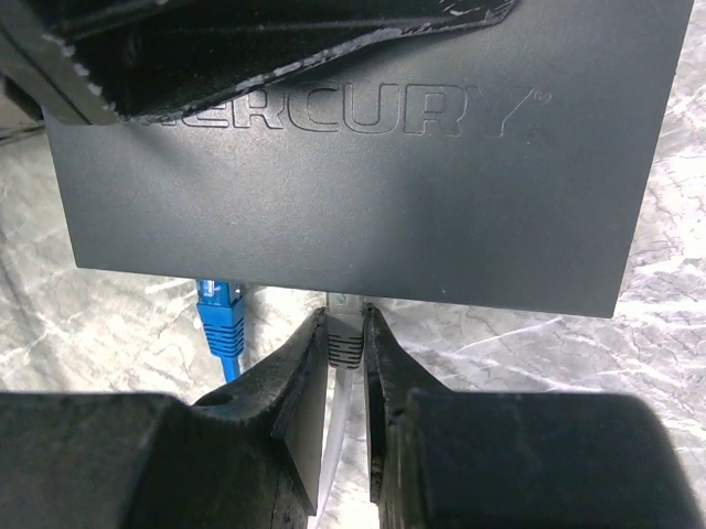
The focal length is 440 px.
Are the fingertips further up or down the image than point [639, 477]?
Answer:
up
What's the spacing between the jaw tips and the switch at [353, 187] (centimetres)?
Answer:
5.3 cm
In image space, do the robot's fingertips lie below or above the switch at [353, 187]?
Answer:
below
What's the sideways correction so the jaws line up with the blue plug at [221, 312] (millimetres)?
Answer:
left by 41 mm
